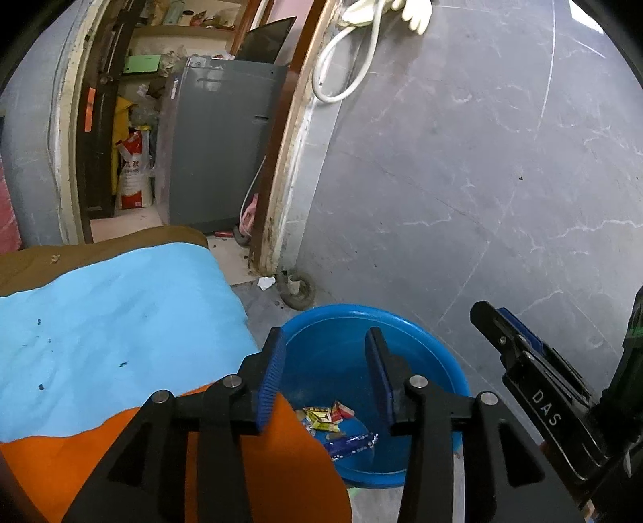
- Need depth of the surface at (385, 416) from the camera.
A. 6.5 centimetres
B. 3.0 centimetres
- A. 6.5 centimetres
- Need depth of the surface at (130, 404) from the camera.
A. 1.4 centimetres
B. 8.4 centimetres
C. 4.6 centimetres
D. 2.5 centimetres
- B. 8.4 centimetres
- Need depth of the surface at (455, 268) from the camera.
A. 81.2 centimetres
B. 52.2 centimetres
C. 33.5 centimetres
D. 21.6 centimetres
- B. 52.2 centimetres
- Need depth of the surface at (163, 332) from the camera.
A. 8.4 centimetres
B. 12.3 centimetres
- B. 12.3 centimetres
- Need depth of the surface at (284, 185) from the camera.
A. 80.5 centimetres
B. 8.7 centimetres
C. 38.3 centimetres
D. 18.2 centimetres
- A. 80.5 centimetres
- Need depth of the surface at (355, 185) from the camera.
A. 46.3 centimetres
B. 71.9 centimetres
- B. 71.9 centimetres
